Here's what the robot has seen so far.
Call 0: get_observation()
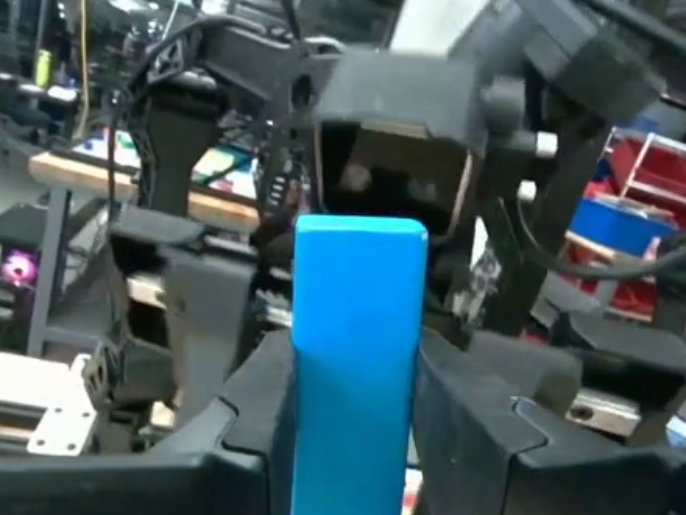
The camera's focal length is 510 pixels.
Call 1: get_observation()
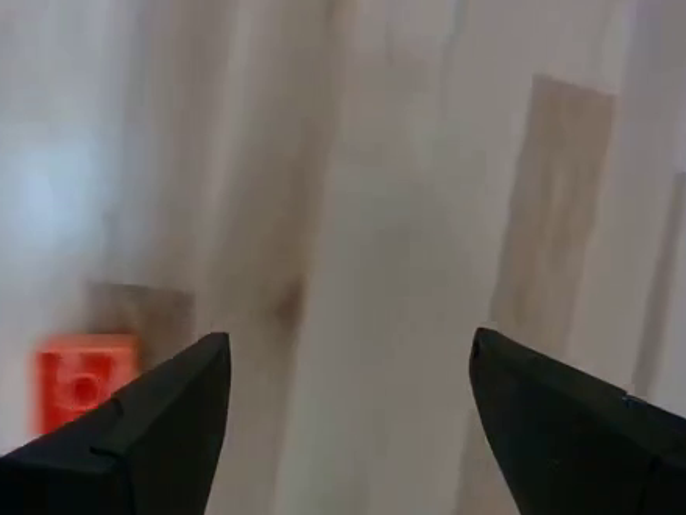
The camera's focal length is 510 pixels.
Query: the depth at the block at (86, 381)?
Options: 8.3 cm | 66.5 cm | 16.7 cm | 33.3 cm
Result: 16.7 cm
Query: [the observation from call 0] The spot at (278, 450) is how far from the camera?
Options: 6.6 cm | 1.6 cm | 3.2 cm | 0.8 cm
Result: 6.6 cm
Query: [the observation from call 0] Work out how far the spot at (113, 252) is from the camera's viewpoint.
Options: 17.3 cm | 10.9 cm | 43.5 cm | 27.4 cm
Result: 17.3 cm
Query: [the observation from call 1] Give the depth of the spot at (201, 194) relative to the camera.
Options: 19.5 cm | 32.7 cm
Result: 19.5 cm
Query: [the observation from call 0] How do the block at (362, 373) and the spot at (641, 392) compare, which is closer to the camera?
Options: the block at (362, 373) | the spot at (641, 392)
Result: the block at (362, 373)
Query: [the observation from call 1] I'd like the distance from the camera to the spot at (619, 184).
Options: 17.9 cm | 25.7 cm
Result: 25.7 cm
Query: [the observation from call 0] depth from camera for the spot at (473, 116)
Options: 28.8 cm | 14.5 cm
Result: 14.5 cm
